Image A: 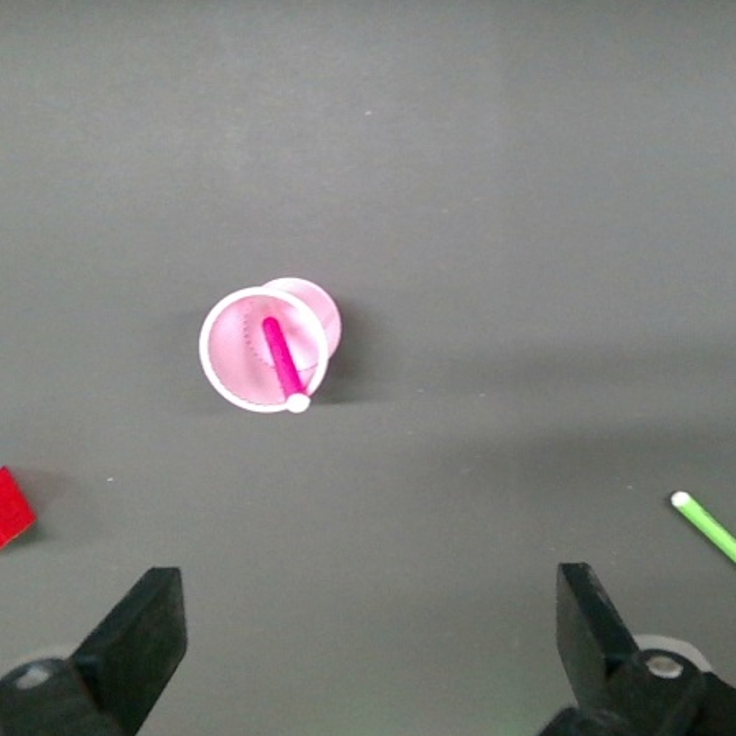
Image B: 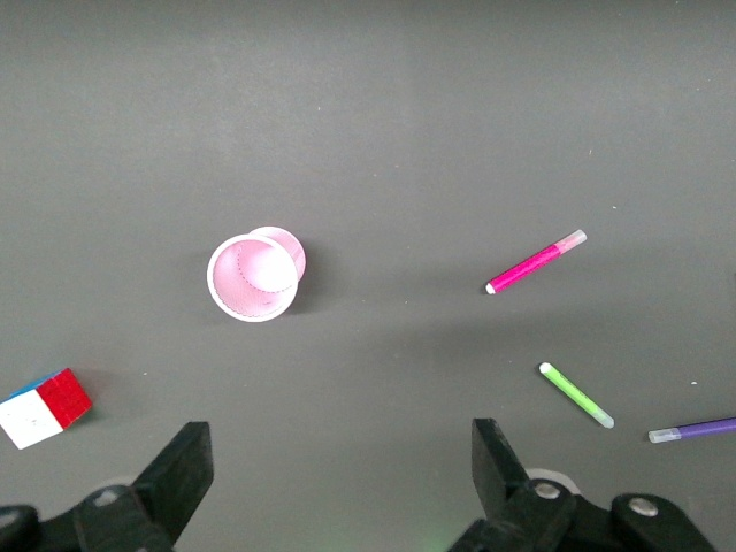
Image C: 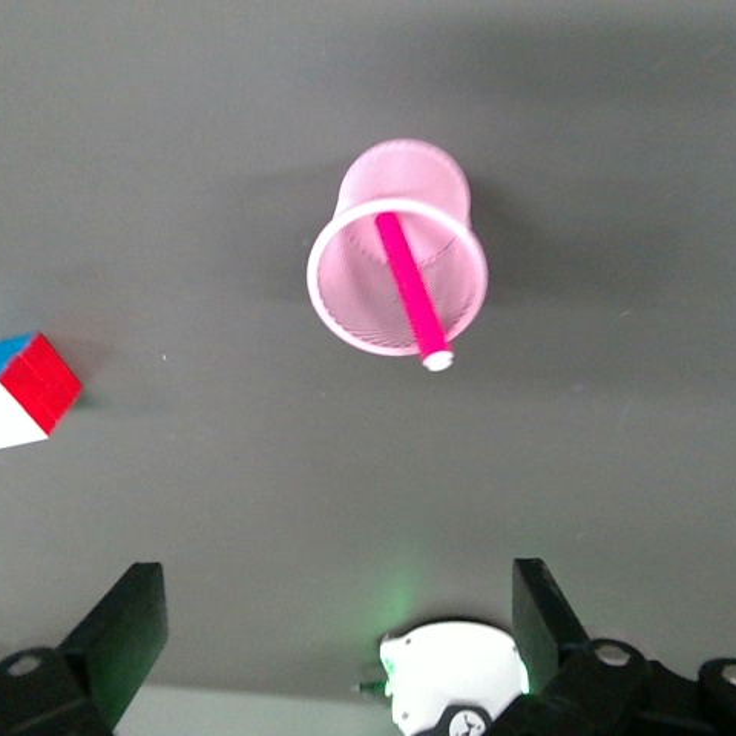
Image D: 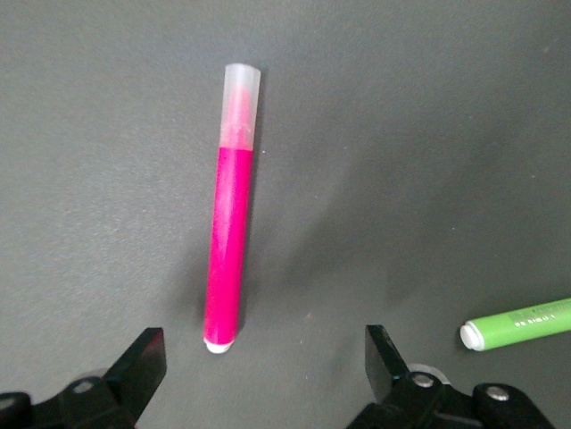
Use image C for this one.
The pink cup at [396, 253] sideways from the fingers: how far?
Approximately 1.9 centimetres right.
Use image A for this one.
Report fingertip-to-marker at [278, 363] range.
About 32.0 centimetres from the marker at [278, 363].
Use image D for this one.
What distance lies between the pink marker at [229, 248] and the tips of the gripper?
It measures 5.1 centimetres.
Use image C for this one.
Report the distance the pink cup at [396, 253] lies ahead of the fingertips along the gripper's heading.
Close to 16.8 centimetres.
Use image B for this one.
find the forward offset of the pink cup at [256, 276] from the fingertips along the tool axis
Around 37.7 centimetres to go.
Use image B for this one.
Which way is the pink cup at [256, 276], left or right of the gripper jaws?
Looks like left.
